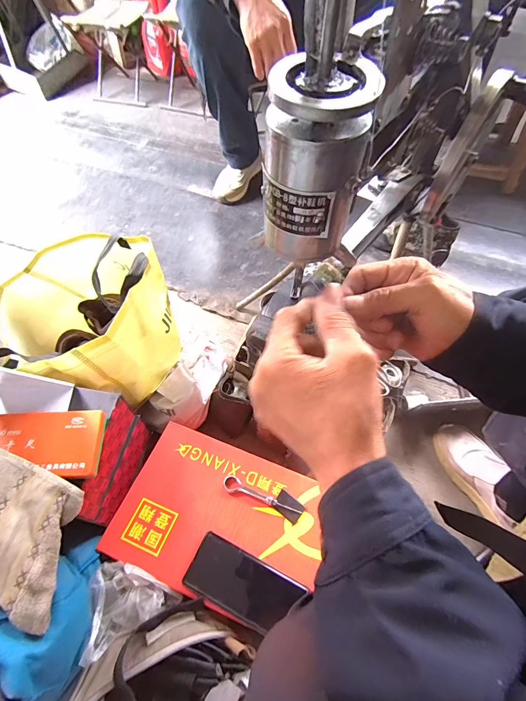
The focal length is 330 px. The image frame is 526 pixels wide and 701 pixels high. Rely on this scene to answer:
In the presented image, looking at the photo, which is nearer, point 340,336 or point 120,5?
point 340,336

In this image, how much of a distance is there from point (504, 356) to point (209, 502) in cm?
42.2

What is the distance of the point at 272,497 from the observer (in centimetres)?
49.8

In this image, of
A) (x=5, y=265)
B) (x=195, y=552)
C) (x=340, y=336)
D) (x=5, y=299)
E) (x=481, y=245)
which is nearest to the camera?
(x=340, y=336)

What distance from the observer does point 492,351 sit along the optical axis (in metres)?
0.26

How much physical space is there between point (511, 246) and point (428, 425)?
27.36 inches

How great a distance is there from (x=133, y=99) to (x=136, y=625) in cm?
174.0

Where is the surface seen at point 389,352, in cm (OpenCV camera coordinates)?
(10.8, 0.3, 28.8)

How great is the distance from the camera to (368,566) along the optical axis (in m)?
0.18

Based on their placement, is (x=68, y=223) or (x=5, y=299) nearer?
(x=5, y=299)

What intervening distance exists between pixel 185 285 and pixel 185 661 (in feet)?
2.55

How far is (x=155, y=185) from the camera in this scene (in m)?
1.15

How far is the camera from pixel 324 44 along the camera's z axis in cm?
17.2

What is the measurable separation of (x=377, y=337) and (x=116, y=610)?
1.536ft

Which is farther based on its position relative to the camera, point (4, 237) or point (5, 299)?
point (4, 237)

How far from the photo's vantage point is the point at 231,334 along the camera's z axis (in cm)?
84.2

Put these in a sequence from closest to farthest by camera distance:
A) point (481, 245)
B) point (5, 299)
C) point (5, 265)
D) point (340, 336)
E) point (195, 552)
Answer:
point (340, 336), point (195, 552), point (5, 299), point (5, 265), point (481, 245)

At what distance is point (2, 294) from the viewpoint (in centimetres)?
55.5

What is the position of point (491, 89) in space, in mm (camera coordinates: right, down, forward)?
(260, -296, 407)

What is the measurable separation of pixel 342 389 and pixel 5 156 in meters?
1.45

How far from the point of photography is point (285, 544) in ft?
1.52

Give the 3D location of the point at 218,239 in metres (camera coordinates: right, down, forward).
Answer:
(-0.137, -0.331, 1.026)

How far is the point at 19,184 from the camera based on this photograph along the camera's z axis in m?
1.08
